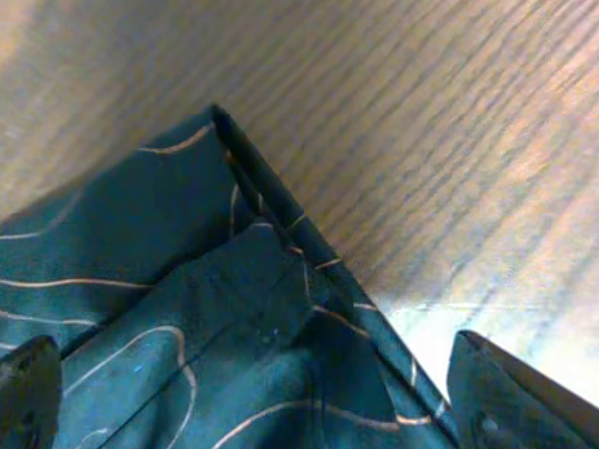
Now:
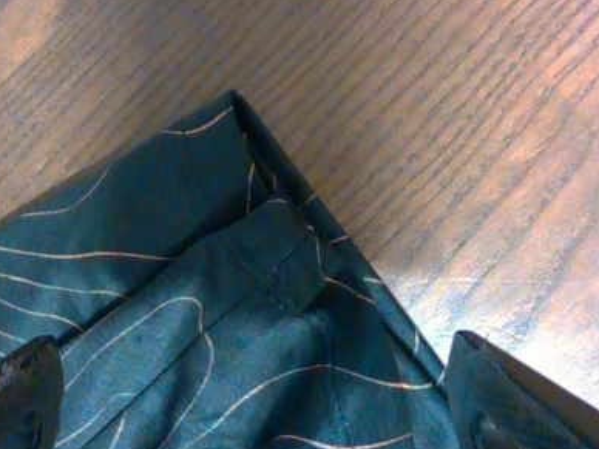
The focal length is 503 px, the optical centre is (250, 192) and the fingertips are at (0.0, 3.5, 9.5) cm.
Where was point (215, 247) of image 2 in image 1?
[196, 274]
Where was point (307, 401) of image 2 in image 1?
[296, 441]
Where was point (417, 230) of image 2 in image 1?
[413, 252]
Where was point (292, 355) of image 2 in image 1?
[280, 389]
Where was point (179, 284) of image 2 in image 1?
[158, 313]
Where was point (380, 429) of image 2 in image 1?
out of view
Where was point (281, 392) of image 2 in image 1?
[268, 429]
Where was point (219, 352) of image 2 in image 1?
[202, 386]
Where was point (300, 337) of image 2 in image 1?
[288, 369]
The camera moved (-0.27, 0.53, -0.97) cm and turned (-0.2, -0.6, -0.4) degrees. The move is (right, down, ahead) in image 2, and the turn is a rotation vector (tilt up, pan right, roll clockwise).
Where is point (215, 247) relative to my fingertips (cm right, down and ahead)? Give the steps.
Match in image 1: (196, 274)
Lens distortion: small
Corrected for the turn = (196, 274) rotated by (0.2, 0.6, 0.4) degrees = (201, 272)
Shift in y = 272 - 247 = 25 px
Pixels from centre = 272 - 192 = 80 px
Depth = (focal length × move down - pixels from centre × move ahead) / shift = (503 × 0.53 - 80 × (-0.97)) / 25 = (266.59 - (-77.6)) / 25 = 344.19 / 25 = 13.8 cm
Right of the camera = (x - centre x) × depth / focal length = (215 - 250) × 13.8 / 503 = -1.0 cm
Down from the camera = (y - centre y) × depth / focal length = (247 - 192) × 13.8 / 503 = 1.5 cm
Offset = (right, down, depth) - fingertips = (-1.0, 1.5, 13.8) - (0.0, 3.5, 9.5) = (-1.0, -2.0, 4.3) cm
Between the fingers? no
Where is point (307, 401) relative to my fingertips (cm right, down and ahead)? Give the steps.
Match in image 1: (296, 441)
Lens distortion: small
Corrected for the turn = (296, 441) rotated by (0.2, 0.6, 0.4) degrees = (299, 439)
Shift in y = 439 - 401 = 38 px
Pixels from centre = 439 - 192 = 247 px
Depth = (focal length × move down - pixels from centre × move ahead) / shift = (503 × 0.53 - 247 × (-0.97)) / 38 = (266.59 - (-239.59)) / 38 = 506.18 / 38 = 13.3 cm
Right of the camera = (x - centre x) × depth / focal length = (307 - 250) × 13.3 / 503 = 1.5 cm
Down from the camera = (y - centre y) × depth / focal length = (401 - 192) × 13.3 / 503 = 5.5 cm
Offset = (right, down, depth) - fingertips = (1.5, 5.5, 13.3) - (0.0, 3.5, 9.5) = (1.5, 2.0, 3.8) cm
Between the fingers? no
